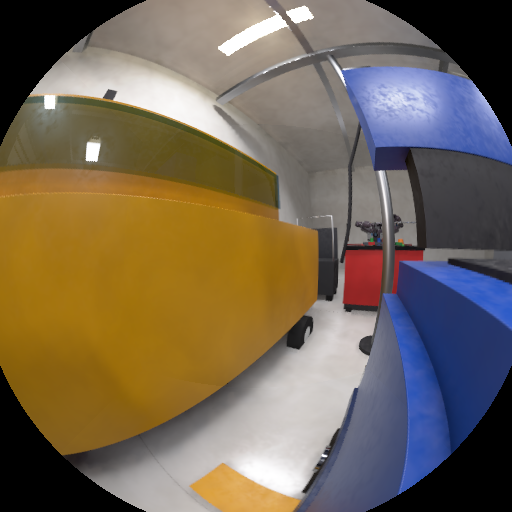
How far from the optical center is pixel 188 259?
56.5 cm

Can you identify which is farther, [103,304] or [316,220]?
[316,220]

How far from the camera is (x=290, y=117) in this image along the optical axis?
3128mm

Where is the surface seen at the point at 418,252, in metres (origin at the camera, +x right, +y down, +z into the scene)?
(2.166, -0.047, 1.488)

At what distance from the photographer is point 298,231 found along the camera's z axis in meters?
1.411

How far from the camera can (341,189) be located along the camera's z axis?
5.935 metres

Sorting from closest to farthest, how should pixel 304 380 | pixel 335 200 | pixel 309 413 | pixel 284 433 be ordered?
1. pixel 284 433
2. pixel 309 413
3. pixel 304 380
4. pixel 335 200

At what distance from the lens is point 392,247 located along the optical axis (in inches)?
42.50

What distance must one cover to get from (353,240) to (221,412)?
22.216 feet

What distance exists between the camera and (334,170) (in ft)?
19.640

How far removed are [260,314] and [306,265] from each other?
2.757 ft

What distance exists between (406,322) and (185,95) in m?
3.622

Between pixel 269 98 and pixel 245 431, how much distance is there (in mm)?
4801

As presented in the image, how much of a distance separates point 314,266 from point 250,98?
12.000 feet

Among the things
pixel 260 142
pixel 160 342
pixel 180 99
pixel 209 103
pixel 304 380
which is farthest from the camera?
pixel 260 142

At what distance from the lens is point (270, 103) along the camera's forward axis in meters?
2.650

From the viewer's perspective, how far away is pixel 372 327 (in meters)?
1.578

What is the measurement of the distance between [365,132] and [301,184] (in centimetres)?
592.1

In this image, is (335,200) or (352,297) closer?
(352,297)

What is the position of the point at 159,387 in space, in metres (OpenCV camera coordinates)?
(-0.357, 0.487, 0.412)

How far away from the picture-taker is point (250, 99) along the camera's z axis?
2514 mm

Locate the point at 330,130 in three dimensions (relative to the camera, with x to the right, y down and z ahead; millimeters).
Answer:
(2088, -3518, 3451)

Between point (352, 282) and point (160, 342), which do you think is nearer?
point (160, 342)
